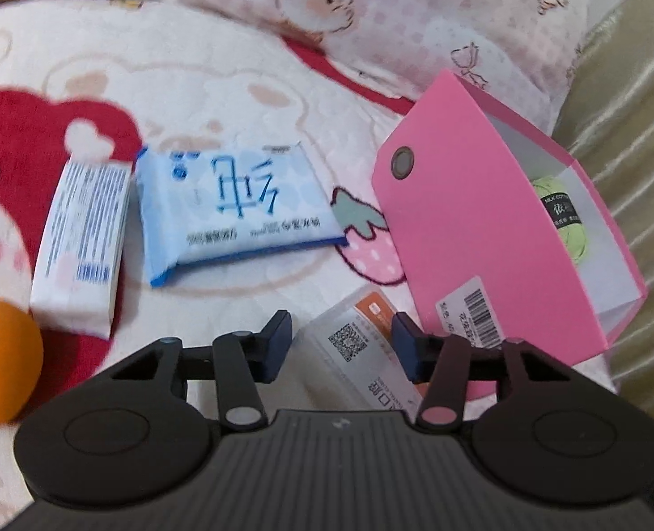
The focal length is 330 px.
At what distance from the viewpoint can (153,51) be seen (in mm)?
212

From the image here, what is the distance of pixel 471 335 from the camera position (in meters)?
0.18

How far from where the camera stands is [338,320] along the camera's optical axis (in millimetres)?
156

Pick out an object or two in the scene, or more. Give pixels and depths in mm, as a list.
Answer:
- card case (357, 349): 152 mm
- yarn ball (565, 220): 301 mm
- carton (82, 242): 121 mm
- tissue pack (237, 207): 175 mm
- open box (483, 242): 173 mm

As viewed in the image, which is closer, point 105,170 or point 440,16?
point 105,170

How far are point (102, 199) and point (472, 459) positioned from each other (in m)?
0.17

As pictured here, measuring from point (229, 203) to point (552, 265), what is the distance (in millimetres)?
169

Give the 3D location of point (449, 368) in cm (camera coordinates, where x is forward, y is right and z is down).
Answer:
(7.8, 3.0, 2.6)

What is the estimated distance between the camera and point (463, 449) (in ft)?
0.17

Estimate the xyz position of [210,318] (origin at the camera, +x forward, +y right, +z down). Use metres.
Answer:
(0.157, -0.058, 0.026)

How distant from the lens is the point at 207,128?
21.0cm

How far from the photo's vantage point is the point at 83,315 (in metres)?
0.11

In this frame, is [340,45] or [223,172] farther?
[340,45]

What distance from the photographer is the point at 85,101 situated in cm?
16.4

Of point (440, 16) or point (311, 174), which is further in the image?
point (440, 16)

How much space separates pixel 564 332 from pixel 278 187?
177 mm

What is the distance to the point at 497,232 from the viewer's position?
16.4 cm

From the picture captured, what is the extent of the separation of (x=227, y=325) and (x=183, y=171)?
0.08m
